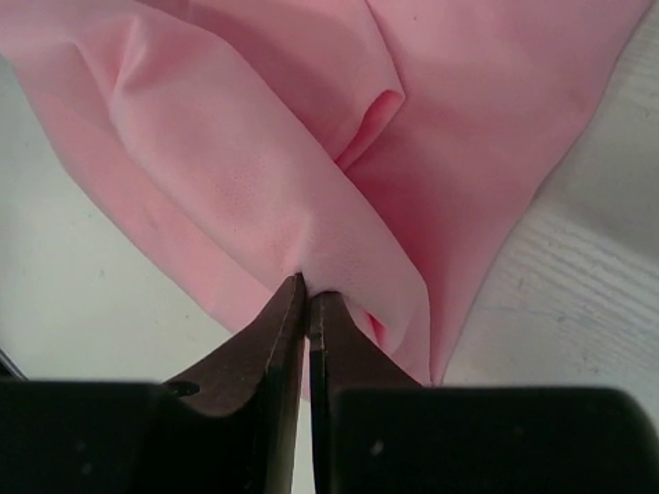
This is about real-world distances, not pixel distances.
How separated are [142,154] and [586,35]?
149 mm

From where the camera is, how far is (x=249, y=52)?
250mm

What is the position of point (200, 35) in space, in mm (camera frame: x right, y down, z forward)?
(-47, -78, 197)

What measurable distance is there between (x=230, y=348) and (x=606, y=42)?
152mm

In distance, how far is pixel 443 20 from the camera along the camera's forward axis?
195mm

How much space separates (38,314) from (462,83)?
0.464 m

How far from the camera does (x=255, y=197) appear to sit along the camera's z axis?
0.157m

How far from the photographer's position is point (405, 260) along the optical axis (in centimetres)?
16.2

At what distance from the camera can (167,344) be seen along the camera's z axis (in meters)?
0.382

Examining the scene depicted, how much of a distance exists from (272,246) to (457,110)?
9.5 cm

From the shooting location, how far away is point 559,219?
0.641ft

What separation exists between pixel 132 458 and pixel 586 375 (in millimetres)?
208

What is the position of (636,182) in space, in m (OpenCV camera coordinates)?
(0.101, -0.021, 0.177)

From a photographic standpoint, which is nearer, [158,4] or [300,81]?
[300,81]

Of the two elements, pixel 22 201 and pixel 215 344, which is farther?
pixel 22 201

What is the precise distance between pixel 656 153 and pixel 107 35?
0.192 m

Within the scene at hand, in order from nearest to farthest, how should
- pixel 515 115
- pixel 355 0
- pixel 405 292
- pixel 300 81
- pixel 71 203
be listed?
pixel 405 292 → pixel 515 115 → pixel 355 0 → pixel 300 81 → pixel 71 203

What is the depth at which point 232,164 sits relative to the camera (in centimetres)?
16.5

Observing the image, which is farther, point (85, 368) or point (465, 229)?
point (85, 368)

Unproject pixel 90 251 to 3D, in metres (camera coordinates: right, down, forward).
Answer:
(-0.182, 0.004, 0.414)

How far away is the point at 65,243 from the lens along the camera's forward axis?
0.436 meters

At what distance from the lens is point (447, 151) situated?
0.683 ft

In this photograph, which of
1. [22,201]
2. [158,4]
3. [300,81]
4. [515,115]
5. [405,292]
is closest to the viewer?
[405,292]
